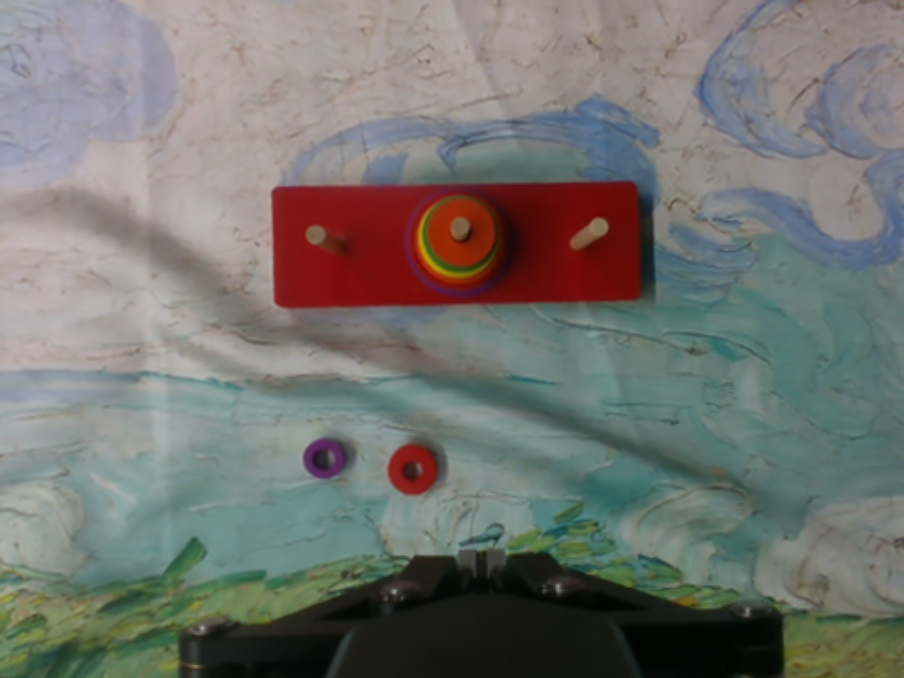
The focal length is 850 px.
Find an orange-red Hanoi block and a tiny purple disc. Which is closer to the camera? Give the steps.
Orange-red Hanoi block: at (484, 243), depth ≈ 37.3 cm
Tiny purple disc: at (322, 469), depth ≈ 41.7 cm
Compare the depths: 37.3 < 41.7
Closer: orange-red Hanoi block
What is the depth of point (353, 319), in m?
0.421
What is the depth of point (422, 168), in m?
0.426
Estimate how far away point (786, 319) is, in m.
0.434
